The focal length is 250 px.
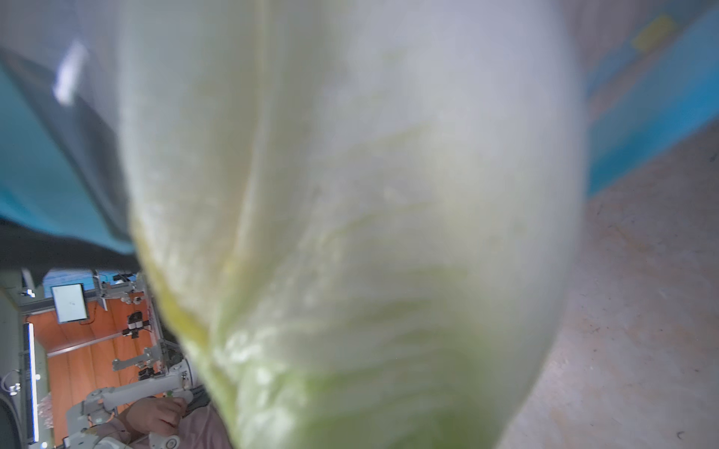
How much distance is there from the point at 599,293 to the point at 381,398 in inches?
6.85

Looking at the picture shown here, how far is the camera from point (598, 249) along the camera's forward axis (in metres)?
0.161

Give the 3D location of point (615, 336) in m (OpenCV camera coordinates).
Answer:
(0.167, 0.060, 0.161)

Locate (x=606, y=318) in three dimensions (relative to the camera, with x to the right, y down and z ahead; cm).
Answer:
(16.4, 5.0, 16.3)

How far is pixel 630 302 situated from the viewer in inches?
6.05

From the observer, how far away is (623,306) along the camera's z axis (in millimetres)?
156

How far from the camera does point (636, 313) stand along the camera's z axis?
15.3cm

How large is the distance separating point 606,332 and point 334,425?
0.191m

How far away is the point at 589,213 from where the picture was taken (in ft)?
0.531

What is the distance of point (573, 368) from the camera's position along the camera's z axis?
0.179 metres

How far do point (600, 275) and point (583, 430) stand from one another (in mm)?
107

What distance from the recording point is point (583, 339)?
0.173 m

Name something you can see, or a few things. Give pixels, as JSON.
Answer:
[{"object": "cabbage", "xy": [349, 194]}]

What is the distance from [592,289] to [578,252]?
0.078ft

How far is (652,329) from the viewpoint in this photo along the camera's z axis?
0.487 feet
